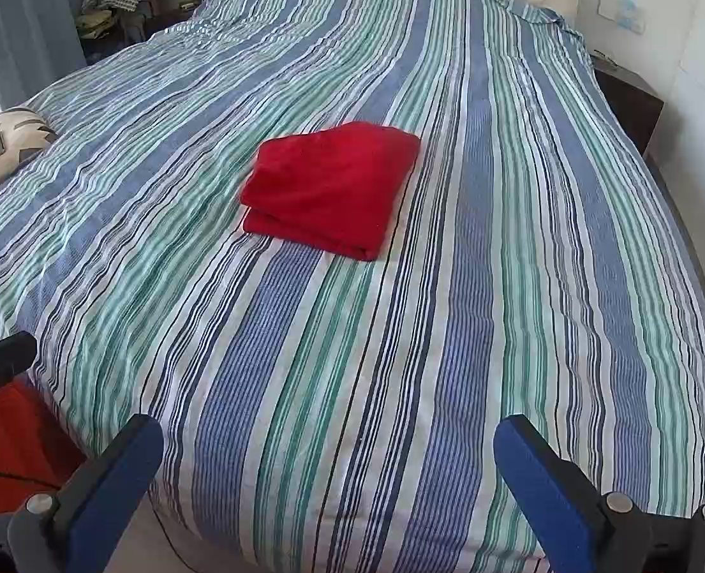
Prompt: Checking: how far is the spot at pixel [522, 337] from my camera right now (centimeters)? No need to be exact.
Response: 39 centimeters

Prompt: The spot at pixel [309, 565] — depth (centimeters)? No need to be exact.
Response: 30 centimeters

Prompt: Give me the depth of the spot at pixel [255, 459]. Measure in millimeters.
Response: 311 millimeters

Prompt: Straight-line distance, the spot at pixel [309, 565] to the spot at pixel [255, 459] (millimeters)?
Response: 124 millimeters

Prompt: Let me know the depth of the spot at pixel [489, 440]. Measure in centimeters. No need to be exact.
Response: 32 centimeters

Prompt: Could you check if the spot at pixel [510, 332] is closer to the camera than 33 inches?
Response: Yep

